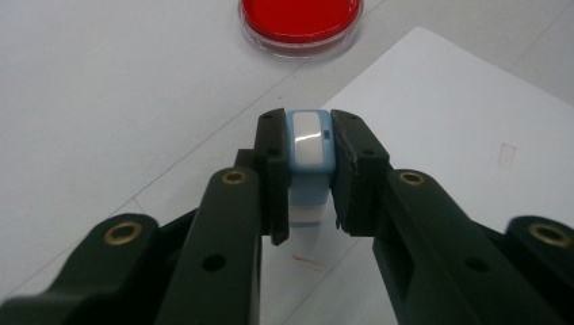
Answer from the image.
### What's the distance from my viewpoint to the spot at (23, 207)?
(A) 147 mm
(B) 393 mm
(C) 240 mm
(A) 147 mm

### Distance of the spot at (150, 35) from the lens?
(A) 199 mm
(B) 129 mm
(A) 199 mm

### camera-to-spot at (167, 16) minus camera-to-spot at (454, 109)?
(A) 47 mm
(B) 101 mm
(A) 47 mm

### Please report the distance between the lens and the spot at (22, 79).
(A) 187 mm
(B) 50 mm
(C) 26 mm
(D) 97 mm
(A) 187 mm

